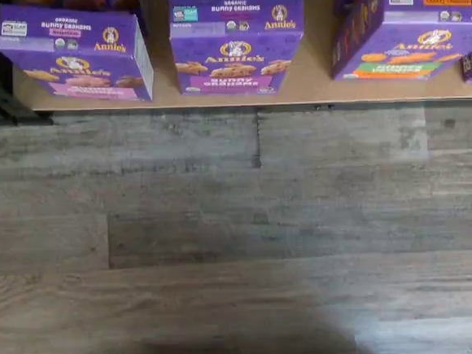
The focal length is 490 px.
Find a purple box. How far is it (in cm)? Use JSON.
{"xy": [236, 44], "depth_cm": 52.6}
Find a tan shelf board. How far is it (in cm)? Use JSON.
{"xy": [308, 85], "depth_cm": 70.9}
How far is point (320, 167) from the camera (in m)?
0.768
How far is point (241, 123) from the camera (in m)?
0.773
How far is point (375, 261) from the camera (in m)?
0.755
